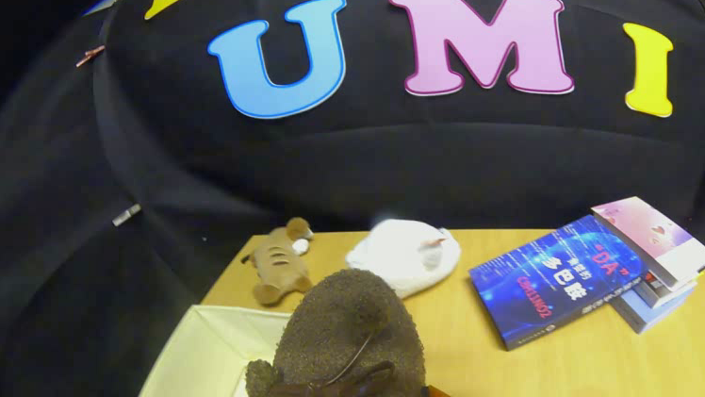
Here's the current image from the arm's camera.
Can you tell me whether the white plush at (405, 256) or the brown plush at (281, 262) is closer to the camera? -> The white plush
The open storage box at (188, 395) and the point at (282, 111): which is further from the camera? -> The point at (282, 111)
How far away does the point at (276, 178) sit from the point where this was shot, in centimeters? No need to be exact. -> Approximately 81 centimeters
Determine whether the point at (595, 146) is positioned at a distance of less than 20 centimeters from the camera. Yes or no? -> No
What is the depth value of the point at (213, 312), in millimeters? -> Approximately 374 millimeters
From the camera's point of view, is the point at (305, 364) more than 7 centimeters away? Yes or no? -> Yes
